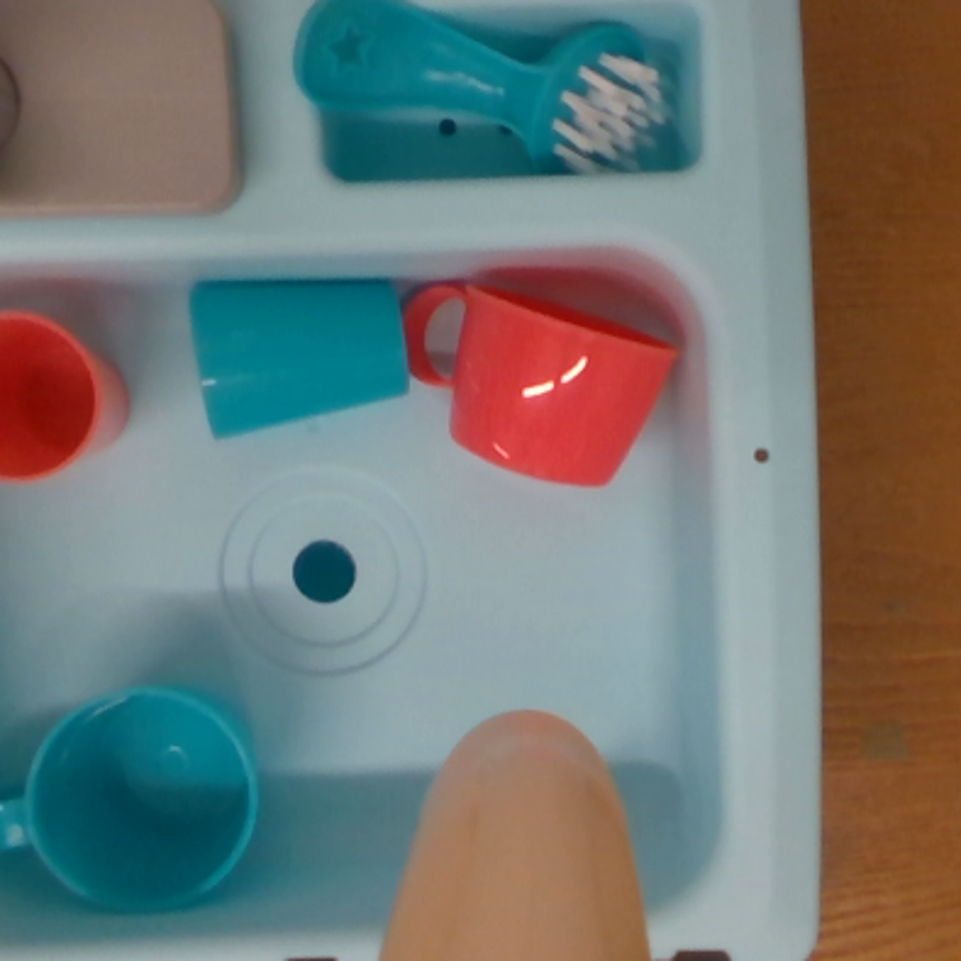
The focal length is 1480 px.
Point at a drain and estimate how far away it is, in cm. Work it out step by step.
Position in the image: (325, 571)
Opposite edges: (301, 549), (346, 594)
Span in pixels = √((346 - 301)² + (594 - 549)²) = 64 px
Actual span ≈ 1.8 cm
Depth = focal length · actual span / span in pixels = 1480 · 1.8 / 64 = 41.6 cm
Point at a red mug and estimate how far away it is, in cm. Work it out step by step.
Position in the image: (554, 379)
Opposite edges: (502, 468), (551, 306)
Span in pixels = √((551 - 502)² + (468 - 306)²) = 169 px
Actual span ≈ 4.4 cm
Depth = focal length · actual span / span in pixels = 1480 · 4.4 / 169 = 38.5 cm
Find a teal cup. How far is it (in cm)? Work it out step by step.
Position in the image: (298, 354)
Opposite edges: (199, 361), (401, 332)
Span in pixels = √((401 - 199)² + (361 - 332)²) = 204 px
Actual span ≈ 5.3 cm
Depth = focal length · actual span / span in pixels = 1480 · 5.3 / 204 = 38.5 cm
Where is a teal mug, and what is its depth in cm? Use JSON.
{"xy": [147, 801], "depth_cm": 41.8}
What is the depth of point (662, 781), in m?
0.425
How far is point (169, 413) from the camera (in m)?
0.416
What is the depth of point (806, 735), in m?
0.368
